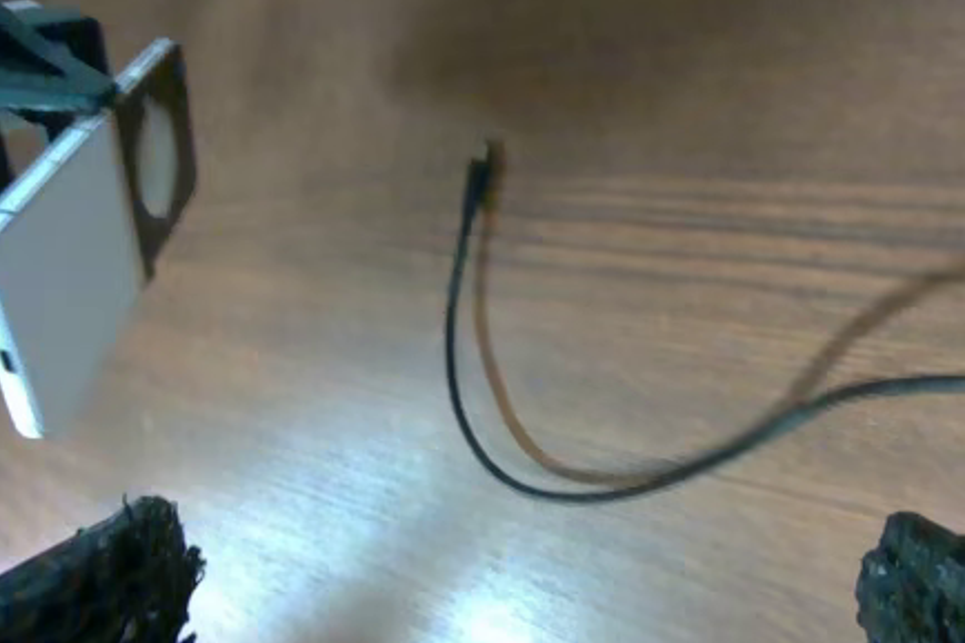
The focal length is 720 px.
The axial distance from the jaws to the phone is 0.124 m.
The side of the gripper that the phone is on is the left.
